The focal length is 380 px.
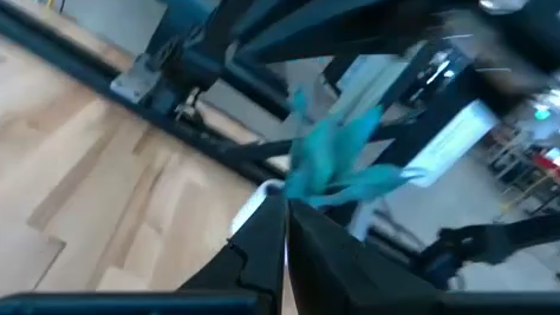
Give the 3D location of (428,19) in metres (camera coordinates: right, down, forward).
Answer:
(0.068, -0.064, 0.179)

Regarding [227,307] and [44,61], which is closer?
[227,307]

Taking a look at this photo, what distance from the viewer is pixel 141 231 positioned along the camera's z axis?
1.409 ft

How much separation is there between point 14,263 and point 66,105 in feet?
0.928

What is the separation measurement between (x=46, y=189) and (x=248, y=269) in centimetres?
41.6

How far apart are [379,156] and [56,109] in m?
0.531

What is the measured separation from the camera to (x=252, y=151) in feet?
2.029

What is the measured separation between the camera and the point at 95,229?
0.394 m

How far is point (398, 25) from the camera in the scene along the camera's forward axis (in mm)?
183

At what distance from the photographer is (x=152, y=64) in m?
0.562

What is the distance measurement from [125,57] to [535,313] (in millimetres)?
713

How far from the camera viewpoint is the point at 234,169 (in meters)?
0.648

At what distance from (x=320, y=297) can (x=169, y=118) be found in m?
0.560

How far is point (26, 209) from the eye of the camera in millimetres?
364

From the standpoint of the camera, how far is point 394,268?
6.8 cm

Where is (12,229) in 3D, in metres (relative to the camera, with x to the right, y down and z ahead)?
(-0.250, 0.068, 0.339)

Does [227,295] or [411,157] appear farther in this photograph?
[411,157]

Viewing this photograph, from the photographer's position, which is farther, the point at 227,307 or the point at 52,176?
the point at 52,176

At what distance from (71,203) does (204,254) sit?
16.4cm

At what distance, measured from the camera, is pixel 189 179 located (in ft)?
1.871

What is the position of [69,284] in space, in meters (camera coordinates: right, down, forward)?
(-0.187, 0.113, 0.327)

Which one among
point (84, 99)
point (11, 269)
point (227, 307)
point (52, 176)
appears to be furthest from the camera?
point (84, 99)

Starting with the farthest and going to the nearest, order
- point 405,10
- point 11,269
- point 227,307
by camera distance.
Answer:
point 11,269
point 405,10
point 227,307
